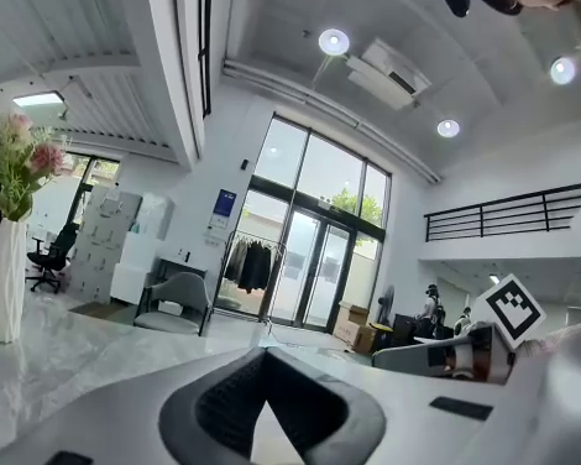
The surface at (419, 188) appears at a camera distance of 5.19 metres.
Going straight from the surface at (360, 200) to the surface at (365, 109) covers 2.38 metres.
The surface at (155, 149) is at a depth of 2.77 metres.
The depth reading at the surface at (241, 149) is 3.45 metres.
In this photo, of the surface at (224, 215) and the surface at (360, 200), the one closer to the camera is the surface at (224, 215).
